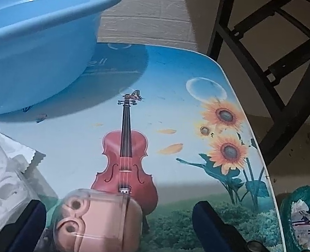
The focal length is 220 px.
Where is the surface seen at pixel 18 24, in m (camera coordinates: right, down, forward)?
(-0.076, -0.063, 0.096)

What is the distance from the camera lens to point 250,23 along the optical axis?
17.23 inches

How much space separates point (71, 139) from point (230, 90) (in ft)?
0.62

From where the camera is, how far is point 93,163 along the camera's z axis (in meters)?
0.15

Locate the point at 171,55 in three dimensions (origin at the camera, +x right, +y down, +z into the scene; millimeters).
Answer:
(25, -96, 283)

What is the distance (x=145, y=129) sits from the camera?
0.598ft

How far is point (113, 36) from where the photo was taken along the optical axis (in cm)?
66.9

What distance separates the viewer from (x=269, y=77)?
36.4cm

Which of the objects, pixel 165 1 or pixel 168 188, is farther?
pixel 165 1

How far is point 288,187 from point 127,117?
930 millimetres

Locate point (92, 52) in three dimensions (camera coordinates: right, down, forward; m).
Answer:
(-0.062, -0.077, 0.205)

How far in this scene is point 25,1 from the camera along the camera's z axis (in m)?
0.24

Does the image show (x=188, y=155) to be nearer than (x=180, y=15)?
Yes

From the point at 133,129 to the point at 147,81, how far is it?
0.07 meters

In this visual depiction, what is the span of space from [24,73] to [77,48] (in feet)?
0.17

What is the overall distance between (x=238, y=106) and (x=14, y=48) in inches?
8.64

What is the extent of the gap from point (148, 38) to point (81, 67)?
0.55m

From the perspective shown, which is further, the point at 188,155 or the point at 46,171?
the point at 188,155

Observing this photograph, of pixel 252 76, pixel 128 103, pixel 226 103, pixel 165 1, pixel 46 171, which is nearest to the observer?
pixel 46 171

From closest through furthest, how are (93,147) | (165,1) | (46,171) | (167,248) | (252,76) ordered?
(167,248) → (46,171) → (93,147) → (252,76) → (165,1)

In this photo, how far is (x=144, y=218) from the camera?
12.7 centimetres

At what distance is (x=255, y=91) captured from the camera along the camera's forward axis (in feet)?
2.83

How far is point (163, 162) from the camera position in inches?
6.31
